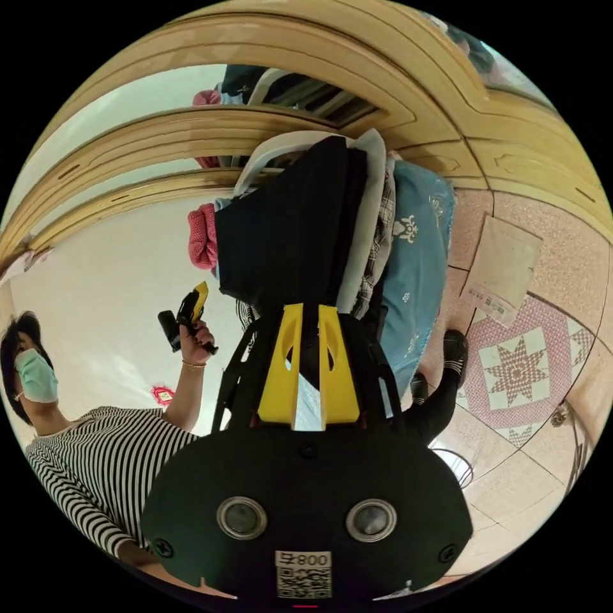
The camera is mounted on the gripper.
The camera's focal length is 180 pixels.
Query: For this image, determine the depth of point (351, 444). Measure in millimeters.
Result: Approx. 45 millimeters
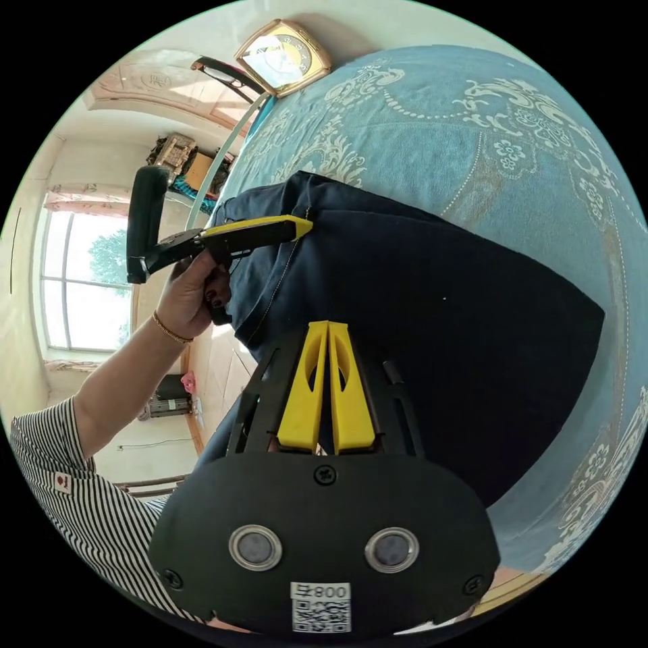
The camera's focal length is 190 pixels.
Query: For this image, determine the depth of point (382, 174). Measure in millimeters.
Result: Approx. 216 millimeters
